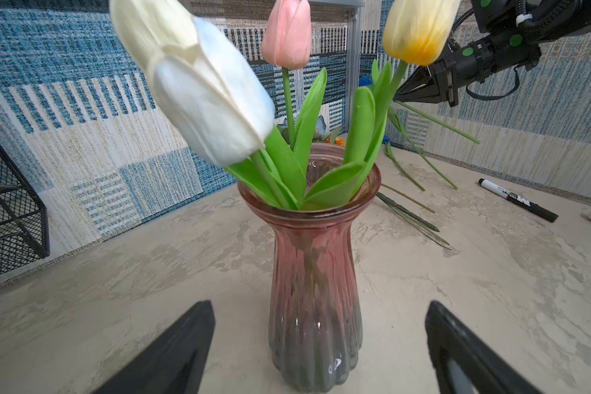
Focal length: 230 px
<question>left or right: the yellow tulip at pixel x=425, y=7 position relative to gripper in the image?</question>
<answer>Right</answer>
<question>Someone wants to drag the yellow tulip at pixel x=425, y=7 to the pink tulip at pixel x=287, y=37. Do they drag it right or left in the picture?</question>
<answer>Left</answer>
